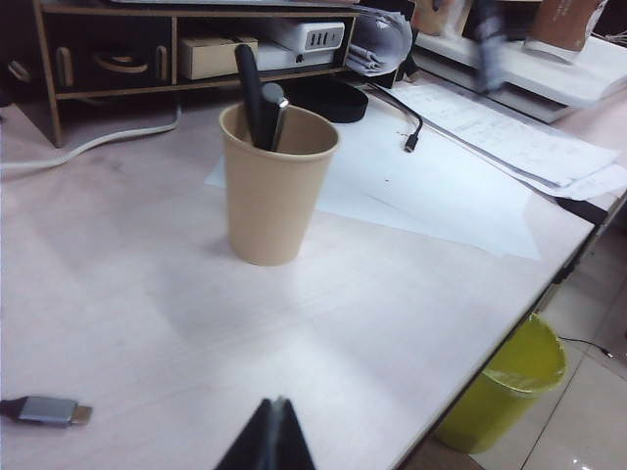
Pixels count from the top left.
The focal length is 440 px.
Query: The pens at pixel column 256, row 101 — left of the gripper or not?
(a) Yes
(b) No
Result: a
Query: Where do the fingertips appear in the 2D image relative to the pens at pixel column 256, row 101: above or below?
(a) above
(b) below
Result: b
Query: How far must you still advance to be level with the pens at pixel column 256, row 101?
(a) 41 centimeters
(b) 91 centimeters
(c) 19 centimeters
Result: c
